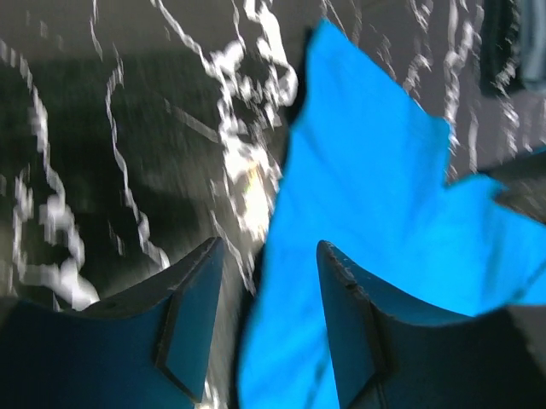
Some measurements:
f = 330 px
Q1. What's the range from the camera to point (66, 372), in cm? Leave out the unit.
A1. 4.5

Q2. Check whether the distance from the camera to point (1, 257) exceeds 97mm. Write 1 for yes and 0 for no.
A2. 1

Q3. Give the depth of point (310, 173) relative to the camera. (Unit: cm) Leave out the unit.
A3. 21.0

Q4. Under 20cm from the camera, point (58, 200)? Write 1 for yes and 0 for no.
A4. 1

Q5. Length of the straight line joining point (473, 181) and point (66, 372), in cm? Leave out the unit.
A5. 36.8

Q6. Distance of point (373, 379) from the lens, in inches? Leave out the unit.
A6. 2.8

